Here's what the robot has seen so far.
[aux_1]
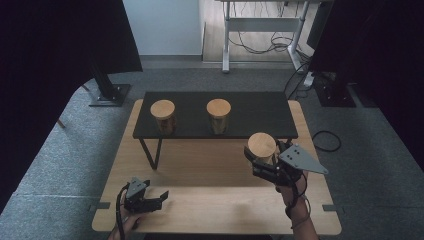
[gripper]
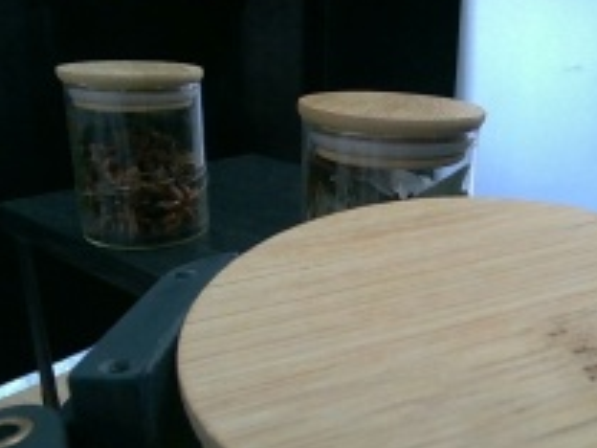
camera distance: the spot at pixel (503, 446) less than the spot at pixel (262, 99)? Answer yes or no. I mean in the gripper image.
yes
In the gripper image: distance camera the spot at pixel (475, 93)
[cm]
Around 187.1 cm.
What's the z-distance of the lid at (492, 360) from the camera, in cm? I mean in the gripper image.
It's 7.0 cm away.
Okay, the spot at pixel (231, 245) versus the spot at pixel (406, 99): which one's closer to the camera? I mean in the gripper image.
Pretty sure it's the spot at pixel (406, 99).
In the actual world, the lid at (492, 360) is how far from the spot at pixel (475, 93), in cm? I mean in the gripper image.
Estimated: 192.0 cm.
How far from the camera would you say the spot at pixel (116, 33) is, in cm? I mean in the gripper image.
That's 136.5 cm.
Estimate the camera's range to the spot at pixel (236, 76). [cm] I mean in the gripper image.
Around 161.8 cm.
